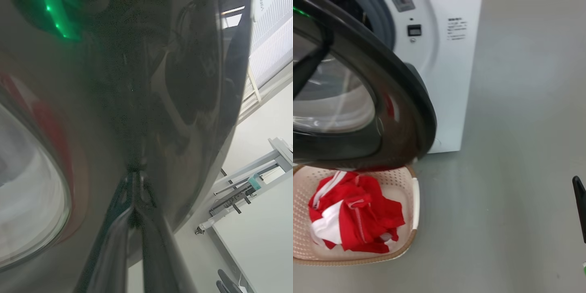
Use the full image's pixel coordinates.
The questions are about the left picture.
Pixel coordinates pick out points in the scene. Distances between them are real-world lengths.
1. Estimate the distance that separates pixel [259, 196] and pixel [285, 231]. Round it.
Around 0.2 m.
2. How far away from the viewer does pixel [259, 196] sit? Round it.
Around 1.2 m.
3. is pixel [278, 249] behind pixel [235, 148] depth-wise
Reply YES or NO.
NO.
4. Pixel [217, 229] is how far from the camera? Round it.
Around 1.3 m.
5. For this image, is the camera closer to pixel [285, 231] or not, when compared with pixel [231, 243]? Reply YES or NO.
YES.
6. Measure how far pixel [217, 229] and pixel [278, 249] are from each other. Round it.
Around 0.4 m.
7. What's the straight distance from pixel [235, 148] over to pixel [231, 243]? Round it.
Around 1.4 m.
